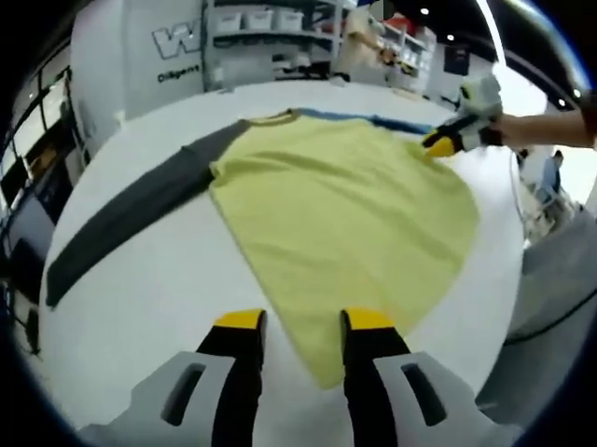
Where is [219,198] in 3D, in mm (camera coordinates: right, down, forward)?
(-87, -26, 194)

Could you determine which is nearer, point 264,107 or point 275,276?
point 275,276

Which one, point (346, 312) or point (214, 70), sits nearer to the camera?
point (346, 312)

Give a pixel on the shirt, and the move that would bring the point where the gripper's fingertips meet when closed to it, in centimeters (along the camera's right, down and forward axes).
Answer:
(346, 214), offset (4.5, -5.9, 6.5)

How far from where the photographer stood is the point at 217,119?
15.25 inches

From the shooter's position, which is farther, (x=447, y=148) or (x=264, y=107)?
(x=264, y=107)

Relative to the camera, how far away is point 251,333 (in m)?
0.08

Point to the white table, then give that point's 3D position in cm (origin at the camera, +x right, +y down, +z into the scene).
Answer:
(139,298), at (-13.7, 6.3, 11.5)

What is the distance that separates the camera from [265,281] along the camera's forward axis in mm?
139

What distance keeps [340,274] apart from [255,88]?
0.86 metres

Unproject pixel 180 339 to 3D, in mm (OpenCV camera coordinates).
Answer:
(-86, 81, 102)

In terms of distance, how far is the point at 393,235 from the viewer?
0.17 metres

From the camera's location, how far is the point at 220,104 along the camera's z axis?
502mm

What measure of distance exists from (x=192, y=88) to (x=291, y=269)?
8.885 feet

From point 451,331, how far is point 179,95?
283.1 cm

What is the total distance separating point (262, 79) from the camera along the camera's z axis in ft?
4.66

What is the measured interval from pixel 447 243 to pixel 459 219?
6.0 centimetres

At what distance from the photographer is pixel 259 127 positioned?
336mm

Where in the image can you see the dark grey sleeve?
(131, 210)

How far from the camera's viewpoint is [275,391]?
88 millimetres
